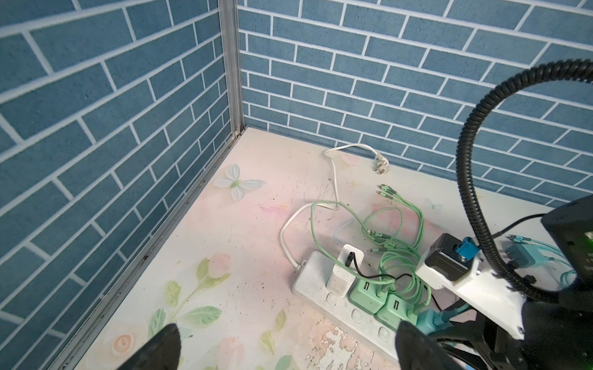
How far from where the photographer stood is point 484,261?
21.4 cm

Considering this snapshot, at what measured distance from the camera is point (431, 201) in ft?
1.81

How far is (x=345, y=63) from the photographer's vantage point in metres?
0.55

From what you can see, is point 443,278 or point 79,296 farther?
point 79,296

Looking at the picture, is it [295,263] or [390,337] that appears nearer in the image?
[390,337]

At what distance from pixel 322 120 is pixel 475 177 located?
1.480 ft

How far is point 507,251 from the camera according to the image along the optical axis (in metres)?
0.47

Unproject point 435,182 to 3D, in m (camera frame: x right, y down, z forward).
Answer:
(0.369, -0.002, 0.606)

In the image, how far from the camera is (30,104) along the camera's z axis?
0.22 metres

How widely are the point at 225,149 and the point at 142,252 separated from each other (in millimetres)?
342

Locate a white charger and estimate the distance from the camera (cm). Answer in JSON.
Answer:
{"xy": [338, 284], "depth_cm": 31.6}

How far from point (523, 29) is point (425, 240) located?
1.292 ft

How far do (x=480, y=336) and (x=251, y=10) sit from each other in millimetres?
662

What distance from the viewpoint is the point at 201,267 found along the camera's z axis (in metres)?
0.37

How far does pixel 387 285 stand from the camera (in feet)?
0.97

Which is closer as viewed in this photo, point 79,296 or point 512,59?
point 79,296

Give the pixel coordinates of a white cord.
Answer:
(333, 174)

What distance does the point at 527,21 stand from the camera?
435 millimetres

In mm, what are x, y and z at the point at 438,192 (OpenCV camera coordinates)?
(365, 21, 582)
